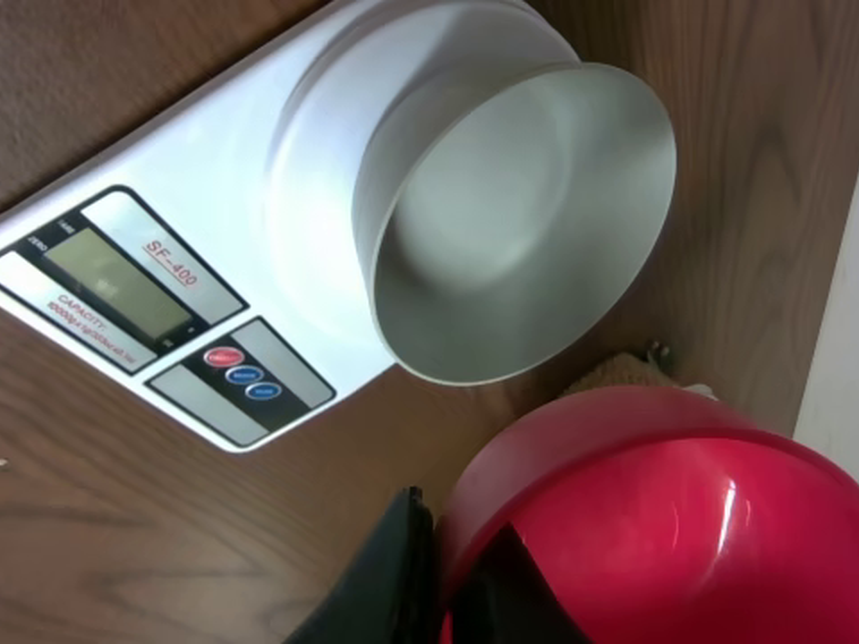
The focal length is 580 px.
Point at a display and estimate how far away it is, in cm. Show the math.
Pixel: (81, 256)
Endpoints: (64, 240), (174, 326)
Size in pixels = √((174 - 64)² + (326 - 240)²) = 140 px
Actual size ≈ 4.9 cm
Distance = focal length × actual size / size in pixels = 580 × 4.9 / 140 = 20.3 cm
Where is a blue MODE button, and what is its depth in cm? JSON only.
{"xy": [260, 392], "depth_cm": 26.3}
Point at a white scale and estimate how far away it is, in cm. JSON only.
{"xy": [174, 262], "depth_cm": 20.4}
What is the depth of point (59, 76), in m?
0.173
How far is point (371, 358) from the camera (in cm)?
27.9
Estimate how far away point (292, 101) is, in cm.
18.1
